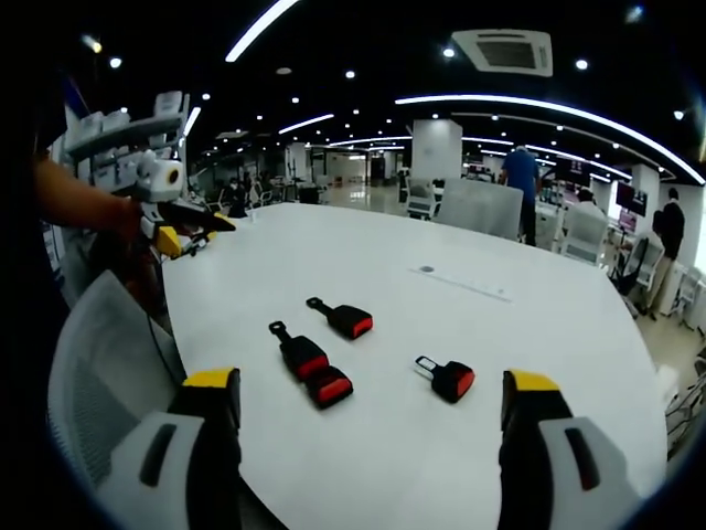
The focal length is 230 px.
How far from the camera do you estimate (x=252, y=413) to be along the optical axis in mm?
233

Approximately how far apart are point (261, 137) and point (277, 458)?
7.367 m

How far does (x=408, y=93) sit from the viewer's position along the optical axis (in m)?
3.671

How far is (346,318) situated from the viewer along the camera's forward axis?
0.383 m

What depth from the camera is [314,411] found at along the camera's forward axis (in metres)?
0.249

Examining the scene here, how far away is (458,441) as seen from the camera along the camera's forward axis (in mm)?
200

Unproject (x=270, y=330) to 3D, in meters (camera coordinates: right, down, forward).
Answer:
(-0.162, 0.108, 0.387)

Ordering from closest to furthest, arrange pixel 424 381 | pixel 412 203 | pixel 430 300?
1. pixel 424 381
2. pixel 430 300
3. pixel 412 203

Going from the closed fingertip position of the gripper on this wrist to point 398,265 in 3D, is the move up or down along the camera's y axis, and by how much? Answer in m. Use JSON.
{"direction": "up", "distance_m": 0.076}

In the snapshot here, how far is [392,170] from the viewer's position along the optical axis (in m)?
5.768

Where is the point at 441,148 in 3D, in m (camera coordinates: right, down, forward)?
(1.937, -2.930, 4.806)

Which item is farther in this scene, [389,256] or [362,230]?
[362,230]

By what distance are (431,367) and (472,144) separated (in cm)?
708.9

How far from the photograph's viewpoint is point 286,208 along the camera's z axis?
1656mm

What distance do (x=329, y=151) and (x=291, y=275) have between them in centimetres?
640.9

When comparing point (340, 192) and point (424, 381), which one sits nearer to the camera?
point (424, 381)

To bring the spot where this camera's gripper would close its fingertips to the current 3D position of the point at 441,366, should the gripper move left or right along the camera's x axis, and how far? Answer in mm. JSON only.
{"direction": "right", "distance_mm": 109}

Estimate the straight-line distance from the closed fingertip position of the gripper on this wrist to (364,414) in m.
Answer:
0.166

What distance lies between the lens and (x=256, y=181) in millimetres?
5530

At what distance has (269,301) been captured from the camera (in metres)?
0.479

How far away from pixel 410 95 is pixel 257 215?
4365mm

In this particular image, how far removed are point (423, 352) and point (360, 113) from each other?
6.337 m

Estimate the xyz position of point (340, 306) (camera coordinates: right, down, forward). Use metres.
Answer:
(-0.038, 0.066, 0.426)

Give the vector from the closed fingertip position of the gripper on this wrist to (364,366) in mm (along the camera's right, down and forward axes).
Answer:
(1, 79, 197)

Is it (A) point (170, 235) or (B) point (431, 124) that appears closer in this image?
(A) point (170, 235)

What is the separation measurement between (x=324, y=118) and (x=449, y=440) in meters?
6.683

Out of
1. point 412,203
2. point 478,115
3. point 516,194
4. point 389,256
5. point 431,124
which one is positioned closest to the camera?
point 389,256
